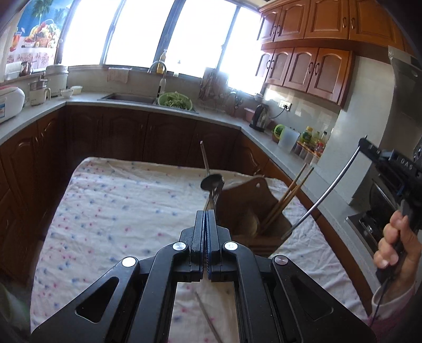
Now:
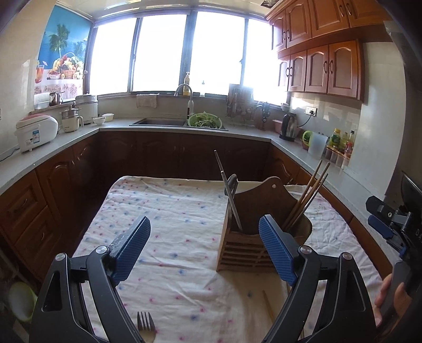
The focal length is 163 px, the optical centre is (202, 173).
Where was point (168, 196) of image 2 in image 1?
[136, 182]
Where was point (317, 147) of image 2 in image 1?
[287, 141]
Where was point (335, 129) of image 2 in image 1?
[308, 127]
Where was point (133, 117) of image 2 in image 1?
[102, 91]
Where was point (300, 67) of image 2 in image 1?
[283, 62]
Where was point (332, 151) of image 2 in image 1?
[303, 147]
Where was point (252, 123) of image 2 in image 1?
[223, 108]
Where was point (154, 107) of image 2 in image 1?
[124, 82]
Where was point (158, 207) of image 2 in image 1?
[125, 195]
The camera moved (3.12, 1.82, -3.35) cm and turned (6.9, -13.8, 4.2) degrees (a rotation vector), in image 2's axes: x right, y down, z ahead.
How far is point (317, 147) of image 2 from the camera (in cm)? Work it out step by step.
Same point in image 1: (287, 141)
Lens distortion: too large to triangulate
Depth ≈ 89.1 cm
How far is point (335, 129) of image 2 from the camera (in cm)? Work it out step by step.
Same point in image 1: (308, 127)
Lens distortion: too large to triangulate
Depth ≈ 94.0 cm
